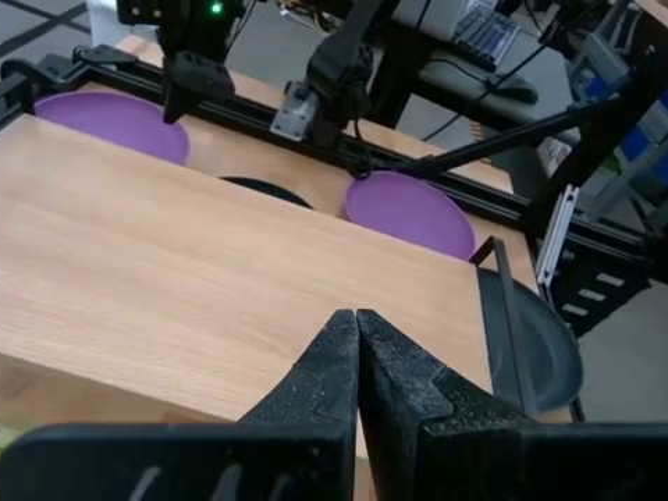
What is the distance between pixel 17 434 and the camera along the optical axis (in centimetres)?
32.6

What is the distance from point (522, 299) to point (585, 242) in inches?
10.79

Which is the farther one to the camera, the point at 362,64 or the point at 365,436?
the point at 362,64

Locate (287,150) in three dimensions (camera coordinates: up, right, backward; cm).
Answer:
(15.0, -7.1, -68.0)

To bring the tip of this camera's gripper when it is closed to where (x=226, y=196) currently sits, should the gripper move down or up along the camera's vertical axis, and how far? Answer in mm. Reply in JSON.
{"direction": "up", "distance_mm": 64}

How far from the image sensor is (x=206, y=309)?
28.6 cm

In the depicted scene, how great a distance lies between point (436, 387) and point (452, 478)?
1.8 centimetres

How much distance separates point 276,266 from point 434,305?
127 mm

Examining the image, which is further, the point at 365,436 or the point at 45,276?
the point at 45,276

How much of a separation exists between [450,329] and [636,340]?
2.061 metres

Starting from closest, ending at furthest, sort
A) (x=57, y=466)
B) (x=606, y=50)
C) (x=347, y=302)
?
(x=57, y=466) → (x=347, y=302) → (x=606, y=50)

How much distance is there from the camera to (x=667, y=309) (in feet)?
7.250

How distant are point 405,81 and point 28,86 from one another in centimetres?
77.2

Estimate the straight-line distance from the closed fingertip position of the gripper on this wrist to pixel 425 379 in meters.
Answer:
0.041

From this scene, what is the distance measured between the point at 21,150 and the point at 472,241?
53.2 cm

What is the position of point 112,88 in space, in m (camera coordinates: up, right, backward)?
(0.241, -0.330, -0.654)

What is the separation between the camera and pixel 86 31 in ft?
7.898

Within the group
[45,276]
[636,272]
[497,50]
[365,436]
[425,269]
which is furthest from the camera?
[497,50]

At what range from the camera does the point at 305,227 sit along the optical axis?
1.208ft

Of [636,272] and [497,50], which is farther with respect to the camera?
[497,50]

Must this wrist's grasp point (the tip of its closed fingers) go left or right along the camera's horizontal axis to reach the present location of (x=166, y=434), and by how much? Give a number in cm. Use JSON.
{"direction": "left", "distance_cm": 1.9}

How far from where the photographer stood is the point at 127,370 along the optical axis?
24.3 cm

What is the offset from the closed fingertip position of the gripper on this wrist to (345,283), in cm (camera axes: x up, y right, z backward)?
(-0.5, 0.3, -23.1)

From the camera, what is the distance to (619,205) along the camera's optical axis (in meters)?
2.601

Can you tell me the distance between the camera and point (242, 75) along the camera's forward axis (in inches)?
30.95

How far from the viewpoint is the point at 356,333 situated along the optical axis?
8.9 centimetres

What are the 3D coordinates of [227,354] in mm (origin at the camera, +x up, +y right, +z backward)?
(-63, -65, -270)
